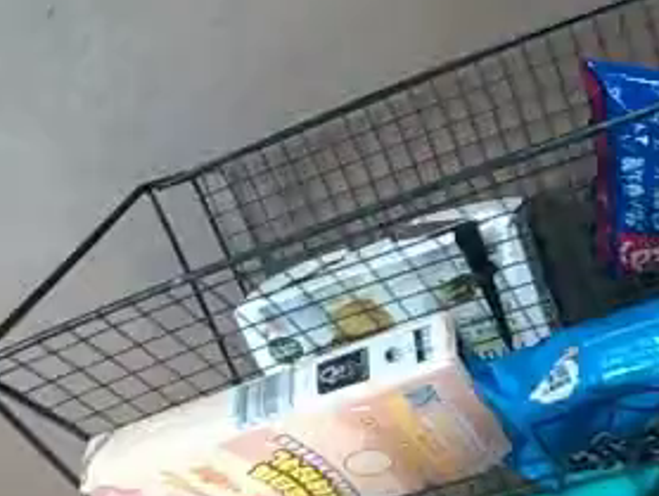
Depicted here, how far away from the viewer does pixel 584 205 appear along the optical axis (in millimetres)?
480

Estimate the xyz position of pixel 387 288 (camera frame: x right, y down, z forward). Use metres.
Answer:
(0.029, 0.020, 0.459)

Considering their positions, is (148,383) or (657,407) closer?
(657,407)

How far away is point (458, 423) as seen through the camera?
333 millimetres

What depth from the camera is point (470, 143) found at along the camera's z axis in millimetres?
495

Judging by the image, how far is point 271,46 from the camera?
0.524 meters

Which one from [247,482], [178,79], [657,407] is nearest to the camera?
[657,407]

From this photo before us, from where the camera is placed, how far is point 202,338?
0.569 metres

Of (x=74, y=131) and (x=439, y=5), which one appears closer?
(x=439, y=5)

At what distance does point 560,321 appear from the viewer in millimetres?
493

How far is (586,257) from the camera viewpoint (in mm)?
485

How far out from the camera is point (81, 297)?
23.22 inches

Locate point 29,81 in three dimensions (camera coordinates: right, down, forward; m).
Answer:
(-0.167, -0.092, 0.573)

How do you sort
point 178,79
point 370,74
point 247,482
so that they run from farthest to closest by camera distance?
point 178,79, point 370,74, point 247,482

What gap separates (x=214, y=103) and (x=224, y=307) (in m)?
0.116

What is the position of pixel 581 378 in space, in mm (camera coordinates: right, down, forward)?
(83, 43, 294)

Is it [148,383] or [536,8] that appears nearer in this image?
[536,8]

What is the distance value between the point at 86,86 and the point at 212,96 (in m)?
0.075

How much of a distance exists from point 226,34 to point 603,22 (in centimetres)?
20.4

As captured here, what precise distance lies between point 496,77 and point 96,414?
315mm

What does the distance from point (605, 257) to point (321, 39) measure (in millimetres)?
192

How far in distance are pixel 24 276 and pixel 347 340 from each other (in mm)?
230

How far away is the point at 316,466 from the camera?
351 mm
